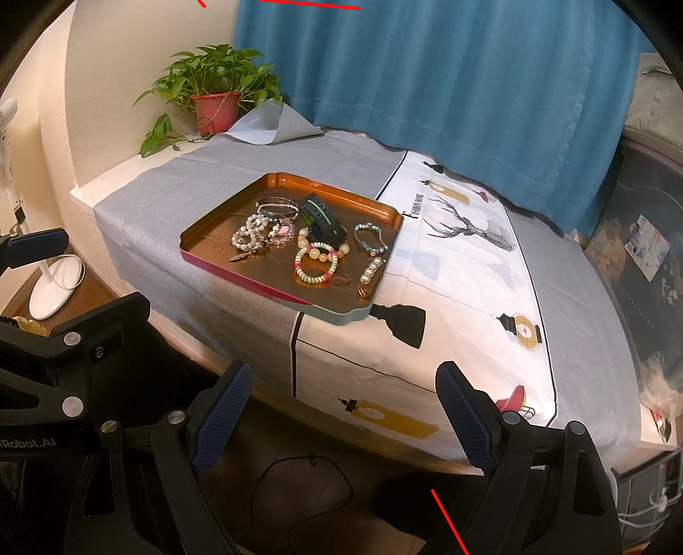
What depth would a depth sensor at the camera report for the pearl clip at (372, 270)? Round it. Approximately 0.30m.
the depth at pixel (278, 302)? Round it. Approximately 0.26m.
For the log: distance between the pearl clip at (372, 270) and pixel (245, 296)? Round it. Approximately 0.15m.
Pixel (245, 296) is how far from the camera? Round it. Approximately 0.26m.
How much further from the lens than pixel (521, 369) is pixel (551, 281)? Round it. Approximately 0.15m.
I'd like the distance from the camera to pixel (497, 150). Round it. Approximately 0.55m.
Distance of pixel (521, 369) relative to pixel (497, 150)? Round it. Approximately 0.59m.
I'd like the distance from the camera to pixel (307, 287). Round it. Approximately 0.28m.
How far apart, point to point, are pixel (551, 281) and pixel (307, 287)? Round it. Approximately 0.47m.
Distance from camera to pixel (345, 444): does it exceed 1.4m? No.
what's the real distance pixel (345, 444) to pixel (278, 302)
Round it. Approximately 0.54m.
